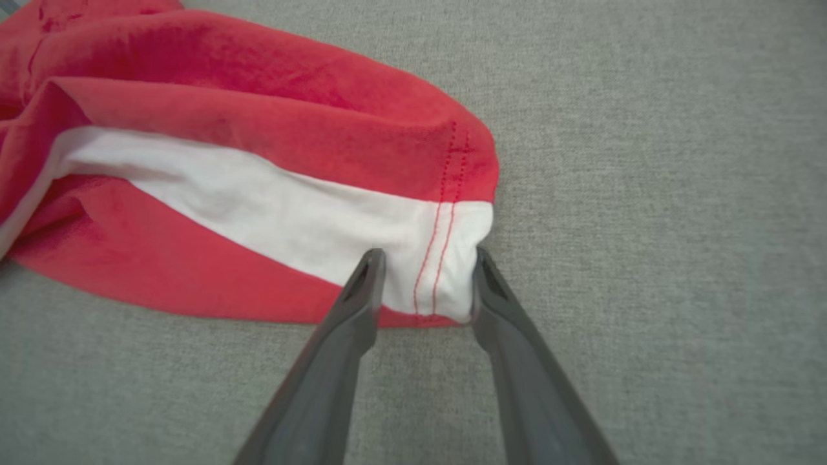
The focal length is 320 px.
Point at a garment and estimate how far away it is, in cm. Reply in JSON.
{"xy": [225, 155], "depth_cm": 11.9}
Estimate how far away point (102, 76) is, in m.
0.133
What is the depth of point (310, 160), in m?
0.109
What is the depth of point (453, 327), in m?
0.101
